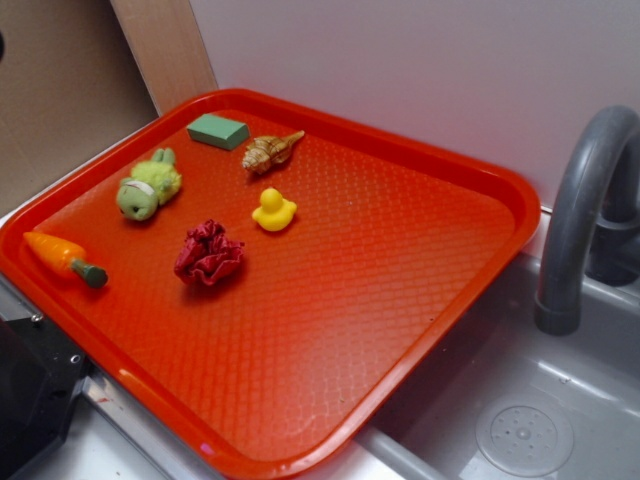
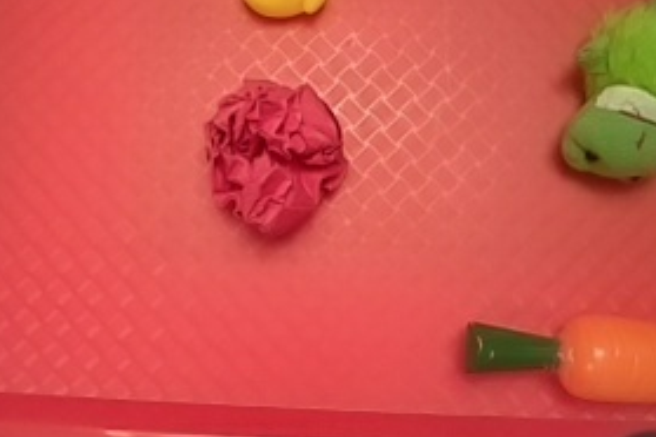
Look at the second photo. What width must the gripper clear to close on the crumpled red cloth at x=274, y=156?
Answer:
0.050 m
